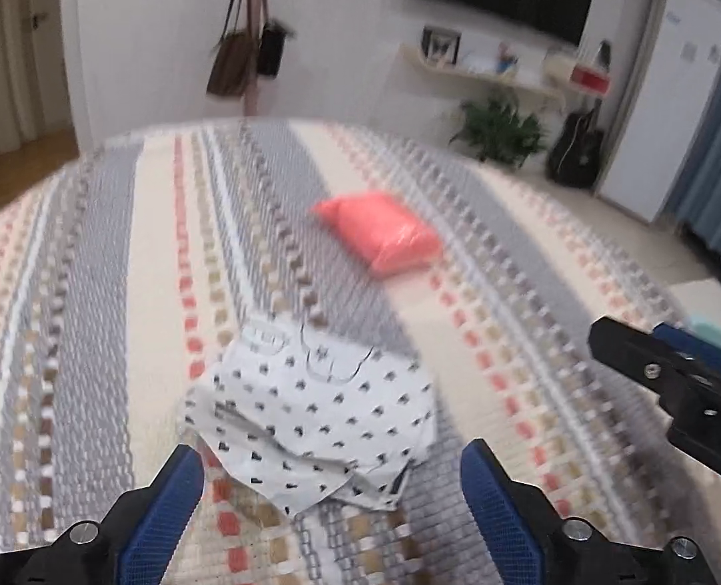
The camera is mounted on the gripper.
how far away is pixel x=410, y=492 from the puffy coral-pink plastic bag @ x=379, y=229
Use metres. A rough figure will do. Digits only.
0.13
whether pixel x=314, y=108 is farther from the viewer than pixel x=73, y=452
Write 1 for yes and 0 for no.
1
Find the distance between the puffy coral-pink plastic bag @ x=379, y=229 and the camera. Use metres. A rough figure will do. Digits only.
0.21
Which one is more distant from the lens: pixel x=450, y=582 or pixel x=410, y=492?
pixel x=410, y=492
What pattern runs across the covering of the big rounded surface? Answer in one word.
Stripes
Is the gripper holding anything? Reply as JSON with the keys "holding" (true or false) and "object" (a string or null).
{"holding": false, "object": null}
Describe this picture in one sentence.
A gripper with blue-padded black fingers is over a striped woven covering on which lie a white cloth with small dark marks and a puffy coral-pink packet, with bags on a stand, a wall shelf and a green plant in the room behind.
